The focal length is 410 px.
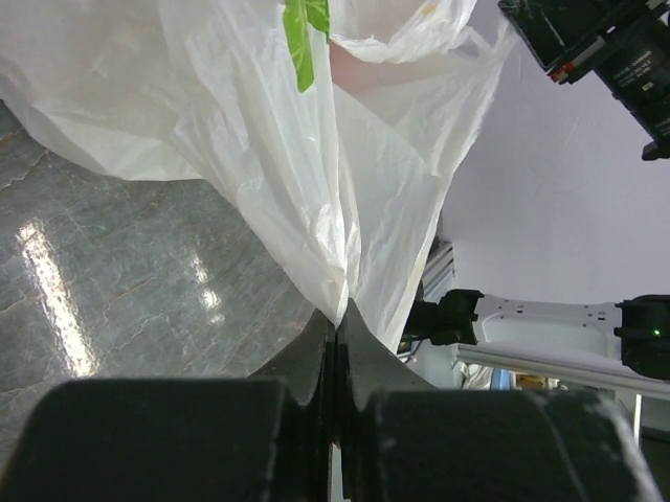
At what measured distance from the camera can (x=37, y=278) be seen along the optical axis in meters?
0.28

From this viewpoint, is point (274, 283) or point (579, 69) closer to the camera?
point (579, 69)

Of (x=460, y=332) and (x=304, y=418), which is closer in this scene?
(x=304, y=418)

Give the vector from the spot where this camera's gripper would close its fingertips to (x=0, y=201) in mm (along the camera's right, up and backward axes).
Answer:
(-215, 51, -110)

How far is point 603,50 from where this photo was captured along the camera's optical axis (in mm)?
342

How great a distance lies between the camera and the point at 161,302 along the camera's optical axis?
0.36 m

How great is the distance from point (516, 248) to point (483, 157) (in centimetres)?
21.5

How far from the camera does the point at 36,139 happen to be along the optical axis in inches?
10.71

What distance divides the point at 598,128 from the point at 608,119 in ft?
0.07

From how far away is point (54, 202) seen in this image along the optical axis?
28.4 centimetres

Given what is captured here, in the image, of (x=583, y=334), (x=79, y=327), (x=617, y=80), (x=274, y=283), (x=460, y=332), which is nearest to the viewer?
(x=79, y=327)

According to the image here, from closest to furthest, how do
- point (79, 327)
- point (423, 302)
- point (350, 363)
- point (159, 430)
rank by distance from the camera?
1. point (159, 430)
2. point (350, 363)
3. point (79, 327)
4. point (423, 302)

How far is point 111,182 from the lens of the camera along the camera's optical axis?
1.037 ft

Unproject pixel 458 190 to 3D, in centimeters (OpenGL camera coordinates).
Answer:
(26.3, 13.9, -92.2)

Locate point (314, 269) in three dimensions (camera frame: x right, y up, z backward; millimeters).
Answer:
(-8, -5, -126)

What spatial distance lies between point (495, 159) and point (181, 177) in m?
0.69

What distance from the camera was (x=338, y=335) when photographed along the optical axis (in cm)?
10.7

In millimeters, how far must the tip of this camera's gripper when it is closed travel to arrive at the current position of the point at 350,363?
62

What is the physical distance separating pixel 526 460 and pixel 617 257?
93.7 centimetres

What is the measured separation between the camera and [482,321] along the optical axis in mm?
621

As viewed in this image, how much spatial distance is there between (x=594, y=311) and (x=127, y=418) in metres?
0.64

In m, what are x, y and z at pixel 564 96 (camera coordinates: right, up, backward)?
(0.418, 0.291, -0.759)

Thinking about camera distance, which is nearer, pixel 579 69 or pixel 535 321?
pixel 579 69

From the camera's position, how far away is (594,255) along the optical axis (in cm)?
82.4

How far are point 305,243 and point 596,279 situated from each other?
89.3cm

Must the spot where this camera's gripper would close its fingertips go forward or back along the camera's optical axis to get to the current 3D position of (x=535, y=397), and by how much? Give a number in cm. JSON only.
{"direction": "back", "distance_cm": 11.6}

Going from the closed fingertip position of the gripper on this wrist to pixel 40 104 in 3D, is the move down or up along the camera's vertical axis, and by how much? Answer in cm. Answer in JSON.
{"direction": "up", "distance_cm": 11.1}
